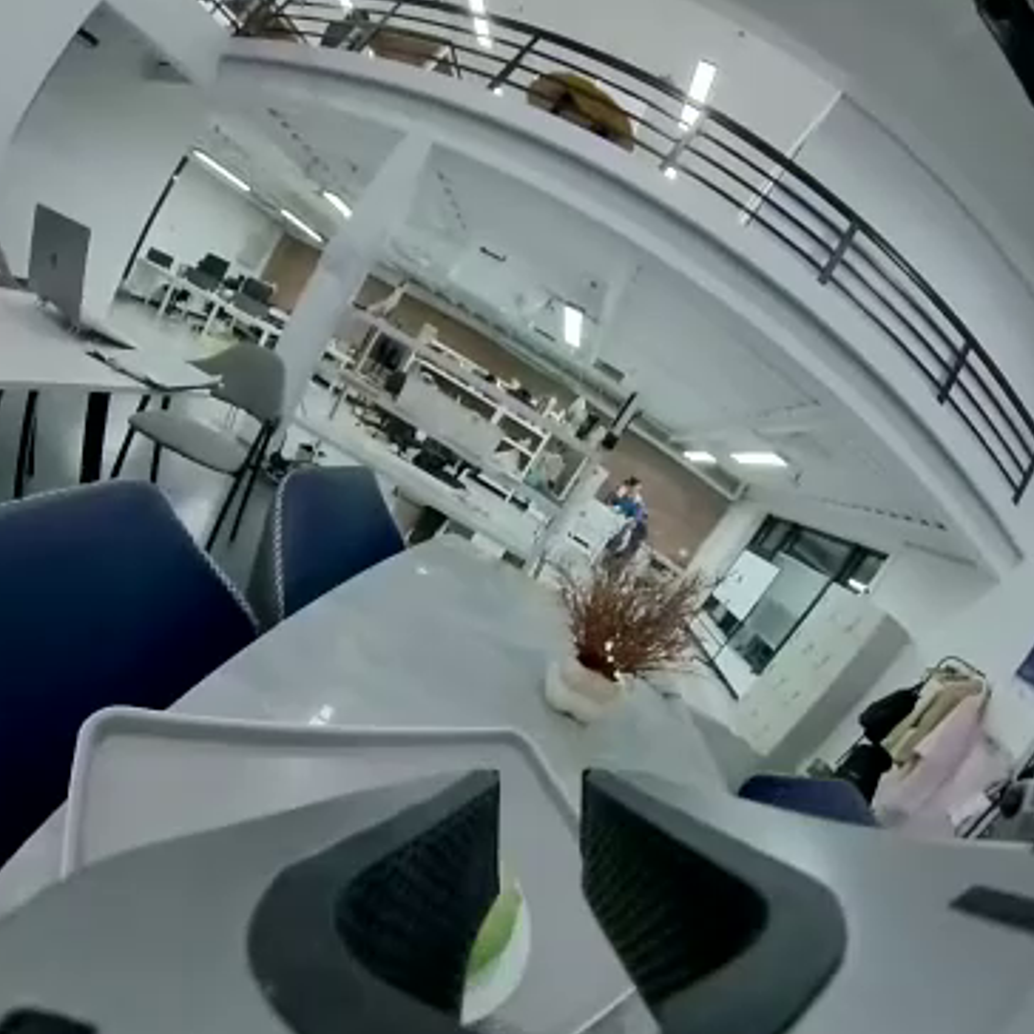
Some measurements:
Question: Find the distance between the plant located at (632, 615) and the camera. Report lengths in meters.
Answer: It's 0.517 meters away.

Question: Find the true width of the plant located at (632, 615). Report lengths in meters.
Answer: Probably around 0.157 meters.

